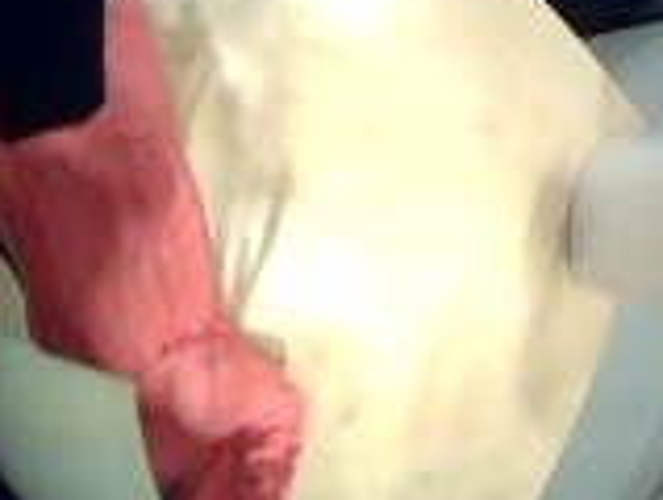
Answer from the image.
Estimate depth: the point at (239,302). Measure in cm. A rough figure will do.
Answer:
16 cm
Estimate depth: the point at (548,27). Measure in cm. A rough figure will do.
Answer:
16 cm
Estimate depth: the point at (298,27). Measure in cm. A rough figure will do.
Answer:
13 cm
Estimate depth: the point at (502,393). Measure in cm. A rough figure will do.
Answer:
25 cm
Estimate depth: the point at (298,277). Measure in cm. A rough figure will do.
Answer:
17 cm
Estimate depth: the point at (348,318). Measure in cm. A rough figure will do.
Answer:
18 cm
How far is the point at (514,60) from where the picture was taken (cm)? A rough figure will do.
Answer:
16 cm
